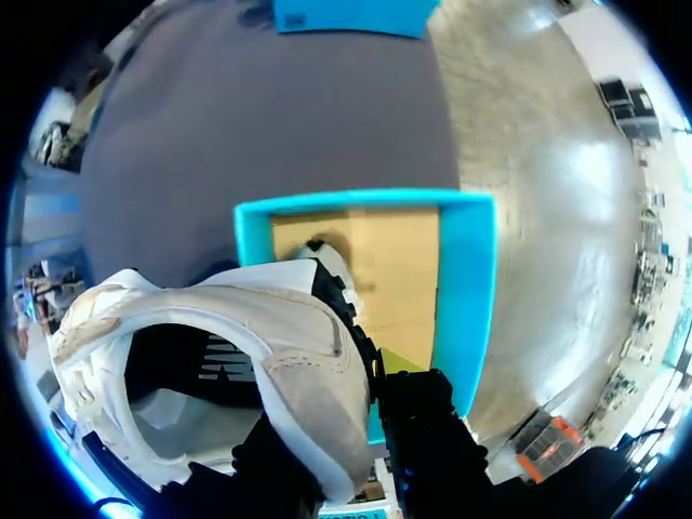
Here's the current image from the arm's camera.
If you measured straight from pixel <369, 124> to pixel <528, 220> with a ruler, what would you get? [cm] I'd say 160.1 centimeters.
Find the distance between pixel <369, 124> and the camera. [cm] 33.3 centimeters.
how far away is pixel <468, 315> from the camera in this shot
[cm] Close to 31.5 centimeters.
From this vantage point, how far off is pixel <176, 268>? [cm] It's roughly 31.7 centimeters from the lens.
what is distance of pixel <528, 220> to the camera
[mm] 1348 millimeters from the camera.
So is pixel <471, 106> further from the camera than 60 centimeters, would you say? Yes.
